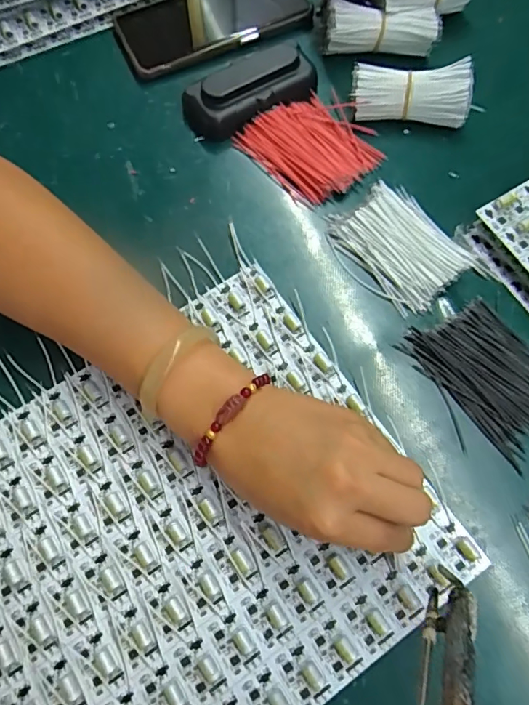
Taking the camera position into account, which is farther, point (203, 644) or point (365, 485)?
point (203, 644)

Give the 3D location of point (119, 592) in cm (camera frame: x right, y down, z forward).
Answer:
(-8.5, 14.0, 28.8)

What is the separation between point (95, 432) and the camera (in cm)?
32.0

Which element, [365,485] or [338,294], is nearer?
[365,485]

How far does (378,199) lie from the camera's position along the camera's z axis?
360 millimetres

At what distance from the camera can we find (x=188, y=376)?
0.882ft

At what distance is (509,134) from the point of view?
0.391 meters

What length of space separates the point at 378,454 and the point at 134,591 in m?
0.164

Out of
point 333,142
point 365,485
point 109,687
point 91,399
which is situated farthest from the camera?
point 333,142

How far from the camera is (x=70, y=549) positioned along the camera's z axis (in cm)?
29.5

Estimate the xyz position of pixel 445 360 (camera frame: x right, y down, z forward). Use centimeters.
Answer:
(11.9, 0.6, 32.5)

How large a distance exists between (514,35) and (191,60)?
10.86 inches

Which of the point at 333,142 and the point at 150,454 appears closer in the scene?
the point at 150,454

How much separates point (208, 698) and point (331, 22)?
47.7cm

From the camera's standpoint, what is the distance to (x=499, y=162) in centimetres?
37.8

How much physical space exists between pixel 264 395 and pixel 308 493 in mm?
64

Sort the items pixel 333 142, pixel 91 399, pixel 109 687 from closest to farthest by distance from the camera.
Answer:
pixel 109 687, pixel 91 399, pixel 333 142

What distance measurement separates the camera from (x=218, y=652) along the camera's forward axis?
0.909 feet

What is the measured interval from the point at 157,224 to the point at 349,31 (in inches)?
8.74

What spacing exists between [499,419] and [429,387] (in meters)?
0.046

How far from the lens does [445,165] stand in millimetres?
383

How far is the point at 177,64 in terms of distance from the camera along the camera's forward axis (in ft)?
1.373

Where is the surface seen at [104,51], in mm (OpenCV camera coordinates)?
(-142, -267, 437)
